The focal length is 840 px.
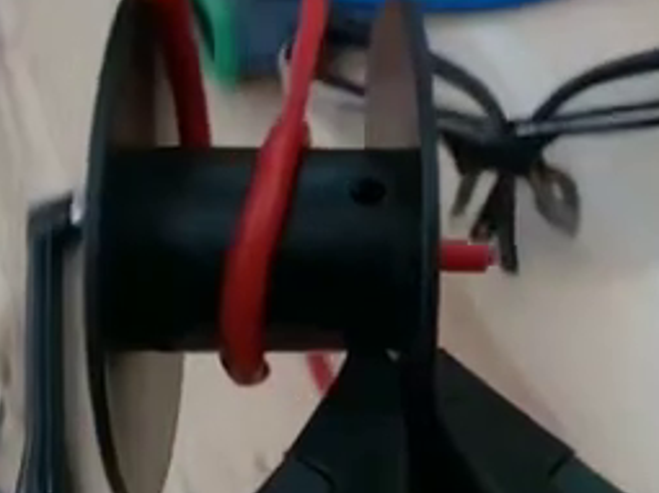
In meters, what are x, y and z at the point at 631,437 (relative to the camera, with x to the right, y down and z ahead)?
(0.066, 0.042, 0.184)

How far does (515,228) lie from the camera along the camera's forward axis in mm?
210

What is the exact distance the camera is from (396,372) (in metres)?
0.095

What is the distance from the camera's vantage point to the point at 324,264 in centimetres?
11.1

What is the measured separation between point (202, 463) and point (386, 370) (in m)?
0.137

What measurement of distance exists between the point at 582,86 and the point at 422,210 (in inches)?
5.14

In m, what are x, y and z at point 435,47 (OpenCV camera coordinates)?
(0.031, -0.057, 0.242)

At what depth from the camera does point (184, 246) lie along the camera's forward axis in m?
0.111

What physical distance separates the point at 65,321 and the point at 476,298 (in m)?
0.123

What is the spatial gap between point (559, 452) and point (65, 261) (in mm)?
211

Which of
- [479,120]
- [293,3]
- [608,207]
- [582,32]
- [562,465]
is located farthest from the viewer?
[293,3]

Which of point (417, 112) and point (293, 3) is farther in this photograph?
point (293, 3)

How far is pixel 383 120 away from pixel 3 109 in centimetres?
21.7

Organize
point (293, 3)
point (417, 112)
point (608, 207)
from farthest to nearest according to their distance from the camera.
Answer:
1. point (293, 3)
2. point (608, 207)
3. point (417, 112)

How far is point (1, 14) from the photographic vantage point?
12.69 inches

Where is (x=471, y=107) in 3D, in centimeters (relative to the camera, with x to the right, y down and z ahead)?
(3.9, -3.8, 22.9)

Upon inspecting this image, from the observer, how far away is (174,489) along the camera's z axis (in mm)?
220

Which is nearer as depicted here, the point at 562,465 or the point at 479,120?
the point at 562,465

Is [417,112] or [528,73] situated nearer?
[417,112]

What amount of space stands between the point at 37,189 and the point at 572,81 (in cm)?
17.4

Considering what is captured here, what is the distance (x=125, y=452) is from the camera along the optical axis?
4.14 inches

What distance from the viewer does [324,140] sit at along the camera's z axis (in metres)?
0.245

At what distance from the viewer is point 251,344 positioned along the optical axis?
111 millimetres
